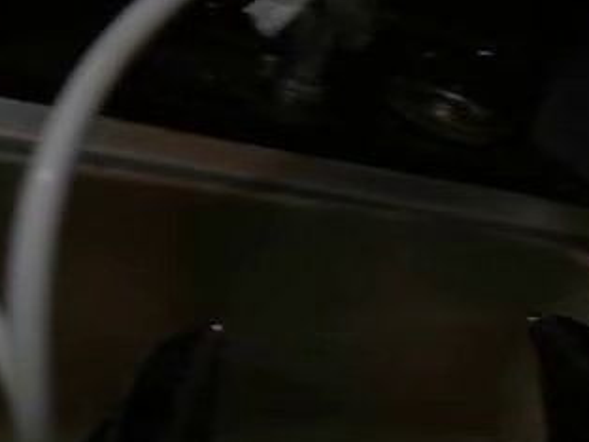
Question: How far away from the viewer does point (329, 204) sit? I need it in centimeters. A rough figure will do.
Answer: 38 cm.

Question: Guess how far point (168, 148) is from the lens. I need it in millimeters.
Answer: 358 mm.

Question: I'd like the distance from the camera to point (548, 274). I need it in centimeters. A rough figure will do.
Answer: 44 cm.

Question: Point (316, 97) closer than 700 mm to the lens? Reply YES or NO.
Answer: YES.

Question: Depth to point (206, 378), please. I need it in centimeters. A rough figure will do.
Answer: 9 cm.

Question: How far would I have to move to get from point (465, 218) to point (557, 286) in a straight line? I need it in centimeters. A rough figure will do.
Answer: 8 cm.

